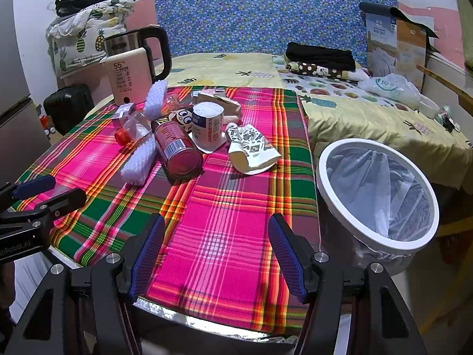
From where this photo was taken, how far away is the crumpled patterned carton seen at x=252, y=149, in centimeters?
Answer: 29.8cm.
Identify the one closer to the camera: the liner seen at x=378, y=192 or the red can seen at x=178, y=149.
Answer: The red can.
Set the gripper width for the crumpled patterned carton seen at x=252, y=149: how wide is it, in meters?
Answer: 0.083m.
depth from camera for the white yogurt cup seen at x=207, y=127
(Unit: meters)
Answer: 0.302m.
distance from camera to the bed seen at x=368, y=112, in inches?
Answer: 23.2in.
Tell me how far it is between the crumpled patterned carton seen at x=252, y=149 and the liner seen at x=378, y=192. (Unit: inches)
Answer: 11.6in.
